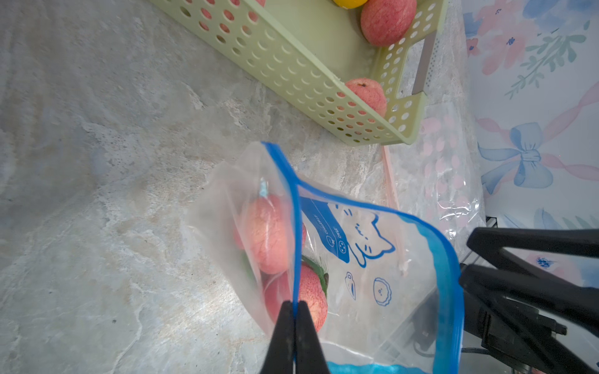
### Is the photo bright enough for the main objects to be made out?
Yes, the lighting is sufficient for the main objects to be made out.

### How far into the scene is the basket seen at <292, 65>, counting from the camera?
0.178 meters

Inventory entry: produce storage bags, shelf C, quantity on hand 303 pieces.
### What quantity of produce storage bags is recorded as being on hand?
303 pieces

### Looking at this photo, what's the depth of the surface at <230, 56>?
0.200 meters

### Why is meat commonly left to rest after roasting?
Resting allows the juices to redistribute, so that less liquid is lost when the meat is carved.

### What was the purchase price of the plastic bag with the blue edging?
The photo cannot show that.

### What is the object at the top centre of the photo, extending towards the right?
It is a light green container with round perforations in its side.

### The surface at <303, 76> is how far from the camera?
0.186 meters

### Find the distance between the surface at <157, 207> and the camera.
0.178 meters

